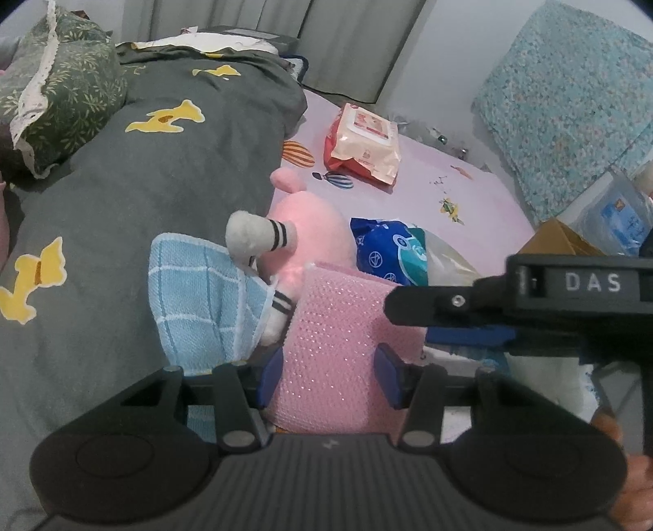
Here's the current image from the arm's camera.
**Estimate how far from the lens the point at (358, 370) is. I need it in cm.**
approximately 15.0cm

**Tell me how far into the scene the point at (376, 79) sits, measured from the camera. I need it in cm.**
approximately 193.2cm

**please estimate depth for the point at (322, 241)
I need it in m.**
approximately 0.209m

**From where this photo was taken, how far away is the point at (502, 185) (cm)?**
approximately 68.1cm

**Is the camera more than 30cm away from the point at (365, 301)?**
no

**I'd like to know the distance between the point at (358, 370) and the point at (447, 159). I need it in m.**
approximately 0.622m

